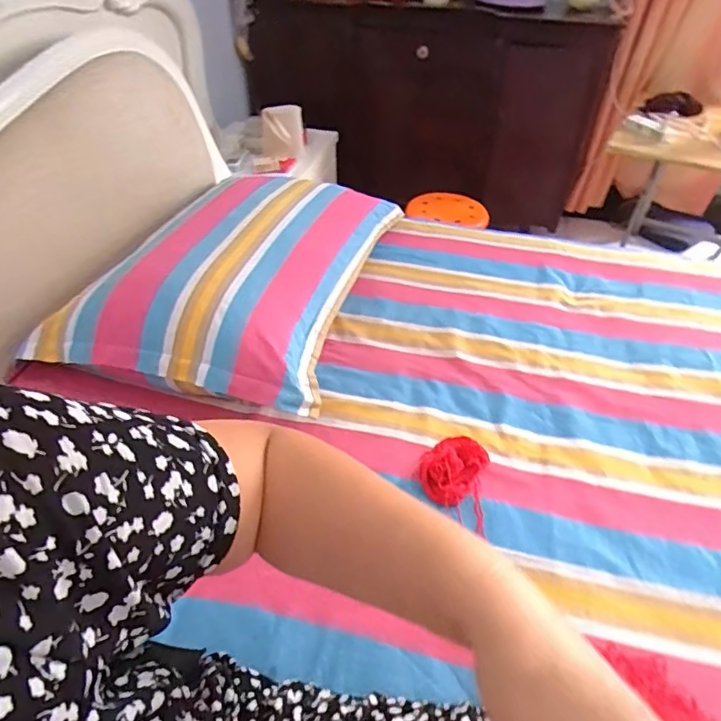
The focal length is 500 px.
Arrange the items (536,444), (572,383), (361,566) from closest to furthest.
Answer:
(361,566) → (536,444) → (572,383)

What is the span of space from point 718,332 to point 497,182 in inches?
44.61

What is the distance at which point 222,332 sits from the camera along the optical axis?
2.432 feet

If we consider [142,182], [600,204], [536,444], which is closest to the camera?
[536,444]

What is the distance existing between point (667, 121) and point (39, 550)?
193.4 cm

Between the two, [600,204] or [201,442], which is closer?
[201,442]

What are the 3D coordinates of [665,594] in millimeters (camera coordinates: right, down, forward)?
(362, 276, 583)

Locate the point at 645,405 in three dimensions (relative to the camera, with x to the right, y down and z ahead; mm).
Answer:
(466, 72, 800)

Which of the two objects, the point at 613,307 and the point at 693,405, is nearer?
the point at 693,405

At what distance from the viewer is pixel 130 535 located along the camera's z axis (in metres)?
0.238

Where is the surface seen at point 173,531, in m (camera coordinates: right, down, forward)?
(-0.095, 0.087, 0.261)

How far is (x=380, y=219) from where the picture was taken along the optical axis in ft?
3.628

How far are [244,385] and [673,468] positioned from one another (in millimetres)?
636

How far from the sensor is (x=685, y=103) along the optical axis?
1.687 meters

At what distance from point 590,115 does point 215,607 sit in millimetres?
1884

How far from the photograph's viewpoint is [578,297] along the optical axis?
3.347 feet

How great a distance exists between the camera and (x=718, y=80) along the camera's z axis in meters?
1.700

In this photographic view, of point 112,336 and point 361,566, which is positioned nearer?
point 361,566

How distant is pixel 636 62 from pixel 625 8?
296 mm

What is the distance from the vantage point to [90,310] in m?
0.778

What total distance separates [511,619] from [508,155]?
1.898 metres

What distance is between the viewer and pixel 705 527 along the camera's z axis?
65.2cm

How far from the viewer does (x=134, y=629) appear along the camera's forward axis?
25.1 centimetres
